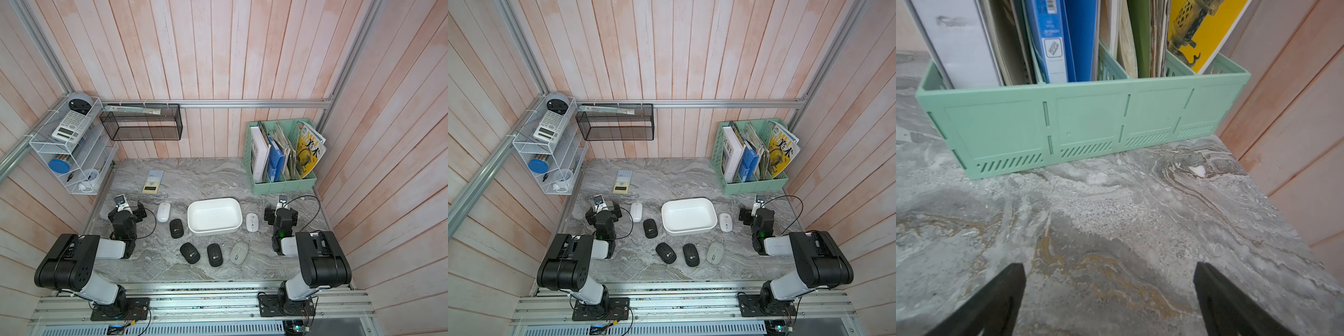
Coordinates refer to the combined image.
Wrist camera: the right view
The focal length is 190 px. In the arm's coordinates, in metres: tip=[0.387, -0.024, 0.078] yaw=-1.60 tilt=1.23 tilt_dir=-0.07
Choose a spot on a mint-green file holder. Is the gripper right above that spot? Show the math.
Mint-green file holder: pixel (1086, 122)
Spot straight below the gripper: (1103, 301)
Error right in the picture ≈ -0.026 m
Error up in the picture ≈ 0.131 m
Picture right, in the arm's axes = (cos(yaw), sin(yaw)) = (cos(-1.60), sin(-1.60)) = (-0.029, -1.000)
Picture up, in the arm's axes = (-sin(yaw), cos(yaw)) = (1.000, -0.029)
Move = error right × picture right + error up × picture up = -0.026 × (-0.029, -1.000) + 0.131 × (1.000, -0.029) = (0.132, 0.022) m
New position = tip + move = (0.387, -0.024) + (0.132, 0.022) = (0.519, -0.002) m
Length of the move = √(0.132² + 0.022²) = 0.134 m
Lined up (within 0.02 m)? 0.134 ≥ 0.02, so no
